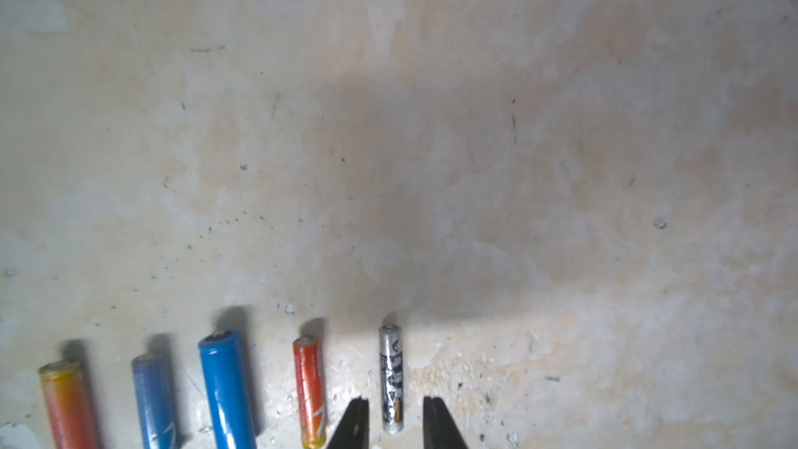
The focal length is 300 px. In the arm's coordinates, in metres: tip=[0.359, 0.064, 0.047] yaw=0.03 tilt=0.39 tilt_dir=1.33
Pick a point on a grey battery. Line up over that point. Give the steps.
Grey battery: pixel (390, 332)
Spot straight below the gripper: (375, 366)
Error right in the image ≈ 0.006 m
Error up in the image ≈ 0.015 m
Image right, in the arm's axes = (cos(yaw), sin(yaw)) = (cos(0.03), sin(0.03)) = (1.000, 0.030)
Image up, in the arm's axes = (-sin(yaw), cos(yaw)) = (-0.030, 1.000)
Move = error right · image right + error up · image up = 0.006 · (1.000, 0.030) + 0.015 · (-0.030, 1.000) = (0.006, 0.015) m
Goal = tip + move = (0.359, 0.064) + (0.006, 0.015) = (0.365, 0.079) m
Distance to move = √(0.006² + 0.015²) = 0.016 m
Lined up to begin with (within 0.02 m)? 0.016 < 0.02, so yes
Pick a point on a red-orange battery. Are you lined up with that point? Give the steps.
Red-orange battery: pixel (61, 376)
Spot straight below the gripper: (375, 366)
Error right in the image ≈ -0.115 m
Error up in the image ≈ 0.005 m (measured parallel to the ground, though from here the point appears below the landing spot)
Image right, in the arm's axes = (cos(yaw), sin(yaw)) = (cos(0.03), sin(0.03)) = (1.000, 0.030)
Image up, in the arm's axes = (-sin(yaw), cos(yaw)) = (-0.030, 1.000)
Move = error right · image right + error up · image up = -0.115 · (1.000, 0.030) + 0.005 · (-0.030, 1.000) = (-0.115, 0.002) m
Goal = tip + move = (0.359, 0.064) + (-0.115, 0.002) = (0.244, 0.066) m
Distance to move = √((-0.115)² + 0.002²) = 0.115 m
Lined up (within 0.02 m)? 0.115 ≥ 0.02, so no
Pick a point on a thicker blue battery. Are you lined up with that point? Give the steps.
Thicker blue battery: pixel (220, 348)
Spot straight below the gripper: (375, 366)
Error right in the image ≈ -0.059 m
Error up in the image ≈ 0.014 m
Image right, in the arm's axes = (cos(yaw), sin(yaw)) = (cos(0.03), sin(0.03)) = (1.000, 0.030)
Image up, in the arm's axes = (-sin(yaw), cos(yaw)) = (-0.030, 1.000)
Move = error right · image right + error up · image up = -0.059 · (1.000, 0.030) + 0.014 · (-0.030, 1.000) = (-0.059, 0.012) m
Goal = tip + move = (0.359, 0.064) + (-0.059, 0.012) = (0.300, 0.076) m
Distance to move = √((-0.059)² + 0.012²) = 0.060 m
Lined up (within 0.02 m)? 0.060 ≥ 0.02, so no
